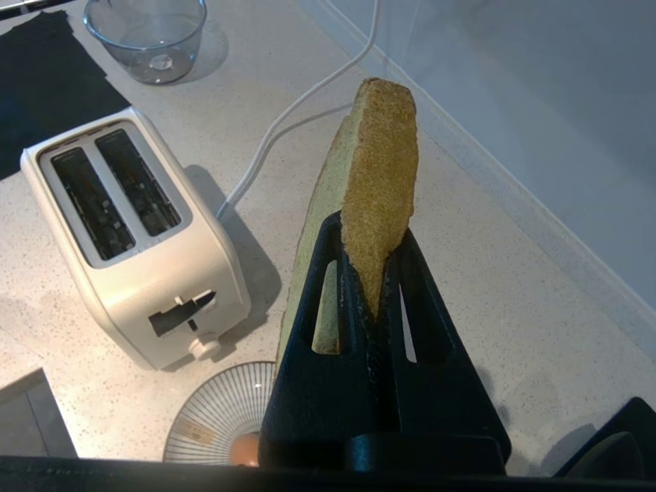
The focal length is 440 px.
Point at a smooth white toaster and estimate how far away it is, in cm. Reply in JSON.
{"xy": [146, 248], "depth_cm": 37.4}
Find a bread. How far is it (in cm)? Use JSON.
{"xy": [365, 183], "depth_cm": 11.2}
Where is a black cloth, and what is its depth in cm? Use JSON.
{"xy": [7, 91], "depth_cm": 66.5}
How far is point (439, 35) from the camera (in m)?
0.590
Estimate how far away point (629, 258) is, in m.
0.512
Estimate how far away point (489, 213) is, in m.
0.622
